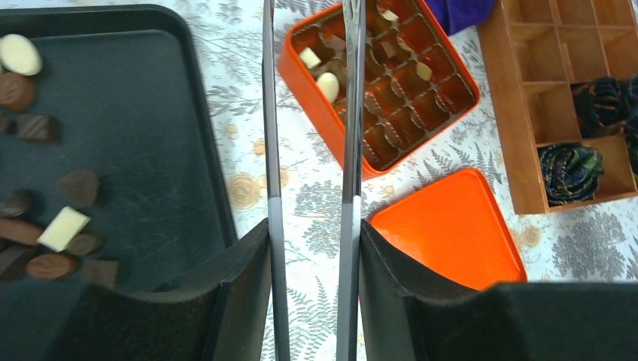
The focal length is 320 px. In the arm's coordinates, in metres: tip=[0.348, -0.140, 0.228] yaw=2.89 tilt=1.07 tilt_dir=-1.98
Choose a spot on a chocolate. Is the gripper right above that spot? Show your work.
Chocolate: pixel (78, 184)
Spot straight below the gripper: (315, 224)
Offset right in the image ≈ -0.173 m
Offset up in the image ≈ 0.042 m
Image right, in the arm's axes = (cos(yaw), sin(yaw)) = (cos(2.89), sin(2.89)) = (-0.969, 0.249)
Image up, in the arm's axes = (-sin(yaw), cos(yaw)) = (-0.249, -0.969)
Move = offset right × image right + offset up × image up = -0.173 × (-0.969, 0.249) + 0.042 × (-0.249, -0.969) = (0.157, -0.084) m
Target = tip + move = (0.348, -0.140) + (0.157, -0.084) = (0.505, -0.224) m
Length of the move = √(0.157² + (-0.084)²) = 0.178 m
Lined up (within 0.02 m)? 0.178 ≥ 0.02, so no
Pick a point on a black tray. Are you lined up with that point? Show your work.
Black tray: pixel (118, 80)
Spot straight below the gripper: (315, 224)
Offset right in the image ≈ -0.158 m
Offset up in the image ≈ 0.156 m
Image right, in the arm's axes = (cos(yaw), sin(yaw)) = (cos(2.89), sin(2.89)) = (-0.969, 0.249)
Image up, in the arm's axes = (-sin(yaw), cos(yaw)) = (-0.249, -0.969)
Move = offset right × image right + offset up × image up = -0.158 × (-0.969, 0.249) + 0.156 × (-0.249, -0.969) = (0.114, -0.191) m
Target = tip + move = (0.348, -0.140) + (0.114, -0.191) = (0.462, -0.331) m
Length of the move = √(0.114² + (-0.191)²) = 0.222 m
Lined up (within 0.02 m)? 0.222 ≥ 0.02, so no
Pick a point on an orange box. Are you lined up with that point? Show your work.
Orange box: pixel (415, 103)
Spot straight below the gripper: (315, 224)
Offset right in the image ≈ 0.166 m
Offset up in the image ≈ 0.152 m
Image right, in the arm's axes = (cos(yaw), sin(yaw)) = (cos(2.89), sin(2.89)) = (-0.969, 0.249)
Image up, in the arm's axes = (-sin(yaw), cos(yaw)) = (-0.249, -0.969)
Move = offset right × image right + offset up × image up = 0.166 × (-0.969, 0.249) + 0.152 × (-0.249, -0.969) = (-0.199, -0.106) m
Target = tip + move = (0.348, -0.140) + (-0.199, -0.106) = (0.149, -0.246) m
Length of the move = √((-0.199)² + (-0.106)²) = 0.225 m
Lined up (within 0.02 m)? 0.225 ≥ 0.02, so no
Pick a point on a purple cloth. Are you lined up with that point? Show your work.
Purple cloth: pixel (459, 14)
Spot straight below the gripper: (315, 224)
Offset right in the image ≈ 0.253 m
Offset up in the image ≈ 0.300 m
Image right, in the arm's axes = (cos(yaw), sin(yaw)) = (cos(2.89), sin(2.89)) = (-0.969, 0.249)
Image up, in the arm's axes = (-sin(yaw), cos(yaw)) = (-0.249, -0.969)
Move = offset right × image right + offset up × image up = 0.253 × (-0.969, 0.249) + 0.300 × (-0.249, -0.969) = (-0.320, -0.228) m
Target = tip + move = (0.348, -0.140) + (-0.320, -0.228) = (0.028, -0.368) m
Length of the move = √((-0.320)² + (-0.228)²) = 0.393 m
Lined up (within 0.02 m)? 0.393 ≥ 0.02, so no
